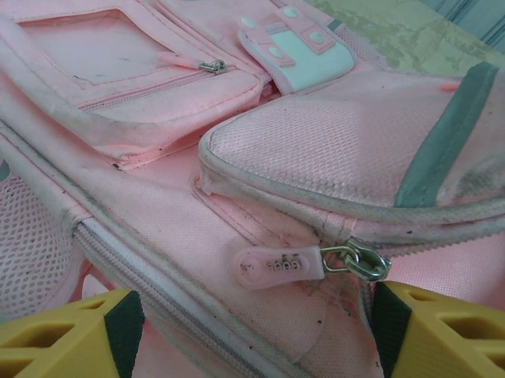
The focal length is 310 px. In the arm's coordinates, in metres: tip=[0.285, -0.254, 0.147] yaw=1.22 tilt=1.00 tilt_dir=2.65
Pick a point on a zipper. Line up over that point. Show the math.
Zipper: at (213, 68)
Where the gripper would land: (245, 311)
Offset right in the image ~ -0.020 m
Offset up in the image ~ 0.135 m
Image right, in the arm's axes = (cos(yaw), sin(yaw)) = (cos(1.22), sin(1.22)) = (0.344, 0.939)
Image up, in the arm's axes = (-sin(yaw), cos(yaw)) = (-0.939, 0.344)
Move = offset right * image right + offset up * image up = -0.020 * (0.344, 0.939) + 0.135 * (-0.939, 0.344) = (-0.134, 0.028) m
Target = tip + move = (0.285, -0.254) + (-0.134, 0.028) = (0.151, -0.226) m
Distance to move = sqrt((-0.134)**2 + 0.028**2) = 0.137 m
Already lined up (within 0.02 m)? 0.137 >= 0.02, so no
